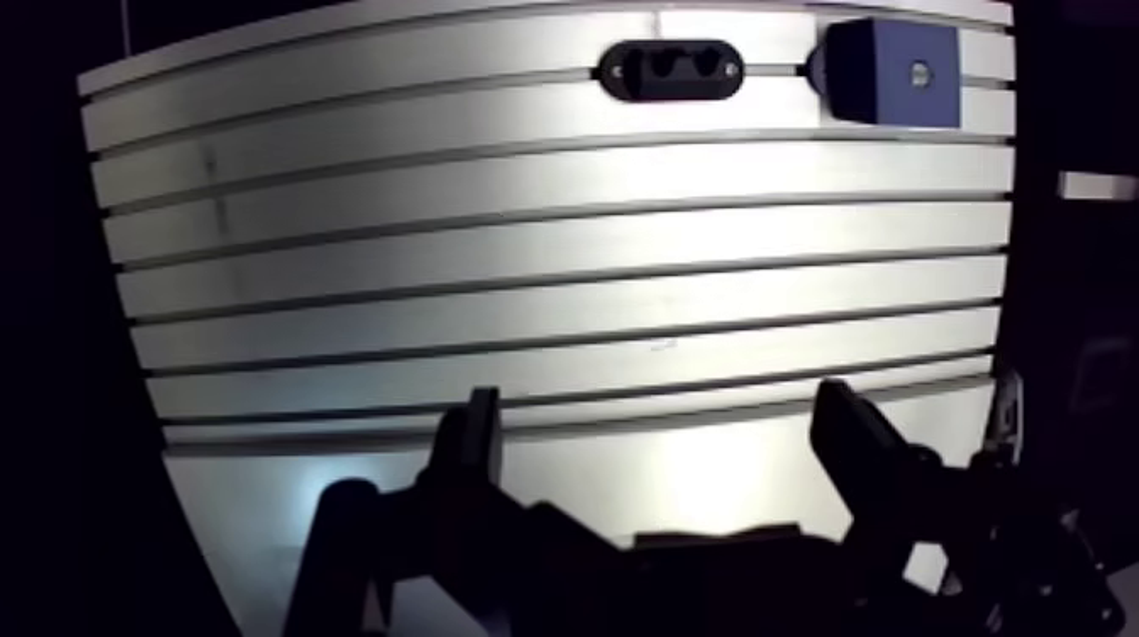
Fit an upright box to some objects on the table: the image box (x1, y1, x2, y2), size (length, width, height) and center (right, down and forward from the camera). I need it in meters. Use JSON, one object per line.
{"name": "black oval socket holder", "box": [593, 41, 744, 102], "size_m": [0.104, 0.042, 0.023], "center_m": [0.072, -0.173, 0.428]}

